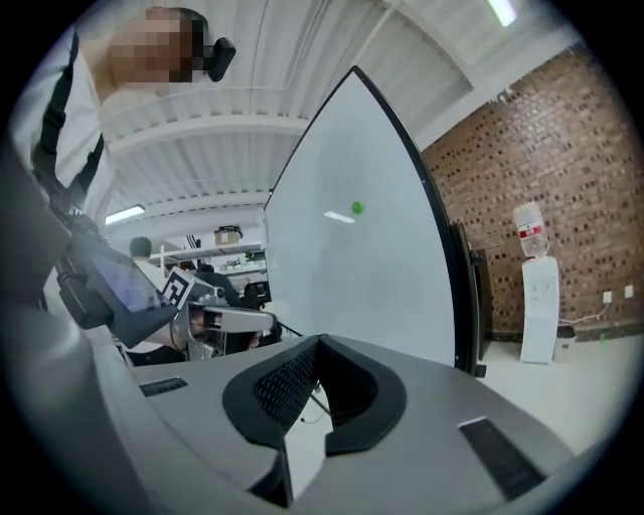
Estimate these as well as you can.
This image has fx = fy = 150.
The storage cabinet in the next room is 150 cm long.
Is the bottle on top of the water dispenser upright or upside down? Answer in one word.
Inverted
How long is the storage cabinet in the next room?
150 cm
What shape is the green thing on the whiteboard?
It is round.
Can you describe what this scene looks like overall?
A wide fisheye view shows an indoor workspace with a white ceiling, a brick wall and a large whiteboard in the middle. A person wearing dark straps stands at the left near a screen, with cluttered shelves behind. Part of the grey gripper fills the bottom of the view.
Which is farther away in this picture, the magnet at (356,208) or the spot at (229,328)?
The magnet at (356,208)
